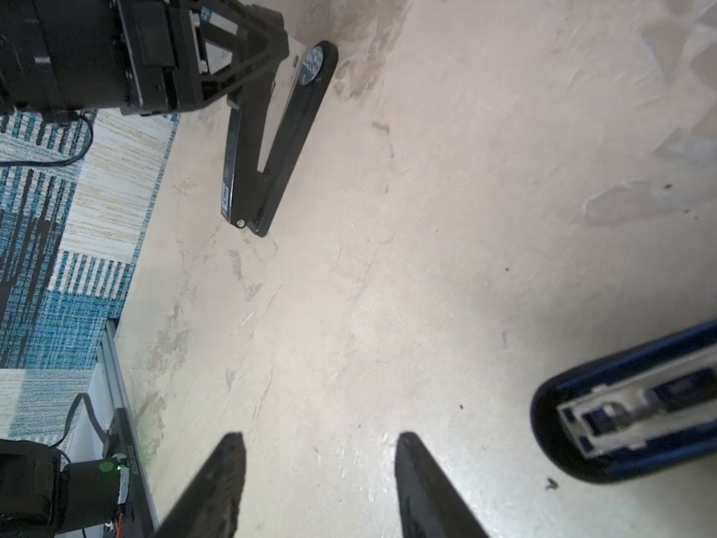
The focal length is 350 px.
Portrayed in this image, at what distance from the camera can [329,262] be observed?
23.1 centimetres

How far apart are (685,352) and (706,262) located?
0.037 metres

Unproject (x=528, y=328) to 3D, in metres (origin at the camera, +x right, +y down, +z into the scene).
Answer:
(0.066, 0.022, 0.148)

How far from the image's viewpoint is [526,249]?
15.3cm

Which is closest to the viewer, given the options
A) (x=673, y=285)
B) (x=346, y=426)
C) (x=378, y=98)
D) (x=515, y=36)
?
(x=673, y=285)

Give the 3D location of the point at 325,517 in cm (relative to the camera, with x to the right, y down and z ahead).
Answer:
(-1.9, 13.0, 19.9)

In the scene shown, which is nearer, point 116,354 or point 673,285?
point 673,285

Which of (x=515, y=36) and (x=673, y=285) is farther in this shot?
(x=515, y=36)

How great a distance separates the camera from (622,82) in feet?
0.460

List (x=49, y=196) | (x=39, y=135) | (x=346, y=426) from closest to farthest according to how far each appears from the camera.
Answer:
(x=346, y=426)
(x=39, y=135)
(x=49, y=196)

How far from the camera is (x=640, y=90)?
13.6 centimetres

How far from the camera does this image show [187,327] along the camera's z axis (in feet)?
1.193

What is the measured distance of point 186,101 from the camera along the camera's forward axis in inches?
7.06

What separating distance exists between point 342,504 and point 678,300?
17.0cm

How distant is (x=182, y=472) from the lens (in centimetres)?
31.8

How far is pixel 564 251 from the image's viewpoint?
0.472 ft

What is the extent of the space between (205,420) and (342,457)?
16.9 centimetres

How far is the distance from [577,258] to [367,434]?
12.5cm

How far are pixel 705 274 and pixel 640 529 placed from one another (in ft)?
0.246

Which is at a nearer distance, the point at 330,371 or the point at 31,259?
the point at 330,371

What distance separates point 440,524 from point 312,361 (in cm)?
16.5

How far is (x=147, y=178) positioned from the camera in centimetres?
57.7

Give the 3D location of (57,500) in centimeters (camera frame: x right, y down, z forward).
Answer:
(-30.1, 21.7, 32.4)
